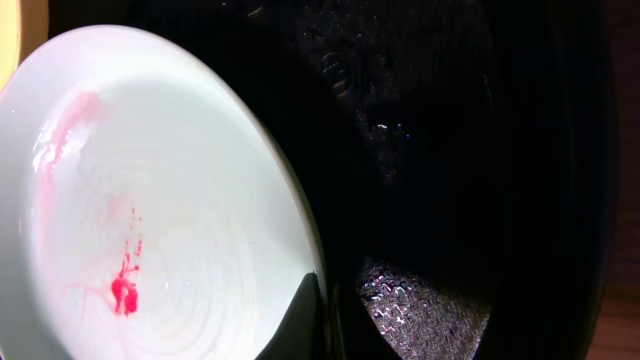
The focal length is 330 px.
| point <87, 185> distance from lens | 14.0cm |
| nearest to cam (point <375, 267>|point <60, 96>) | point <375, 267> |
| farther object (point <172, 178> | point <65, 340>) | point <65, 340> |
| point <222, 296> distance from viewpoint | 11.9cm |
